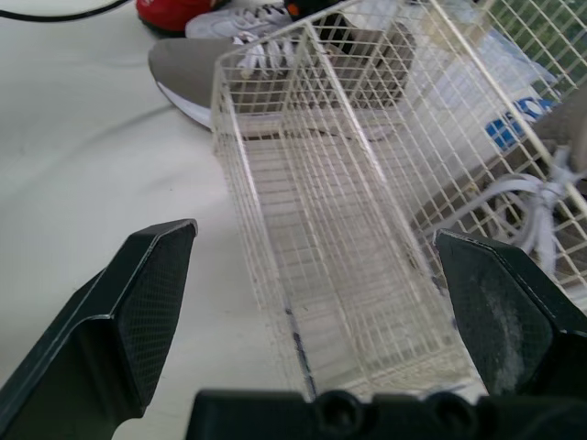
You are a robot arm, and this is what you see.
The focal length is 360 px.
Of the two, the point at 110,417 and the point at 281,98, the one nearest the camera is the point at 110,417.
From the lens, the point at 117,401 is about 6.5 cm away.
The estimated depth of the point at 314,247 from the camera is 32.4 cm.
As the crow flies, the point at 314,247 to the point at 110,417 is 26.6 cm.
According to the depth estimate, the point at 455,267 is 9.1 cm from the camera.
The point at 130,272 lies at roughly 6.6 cm from the camera.
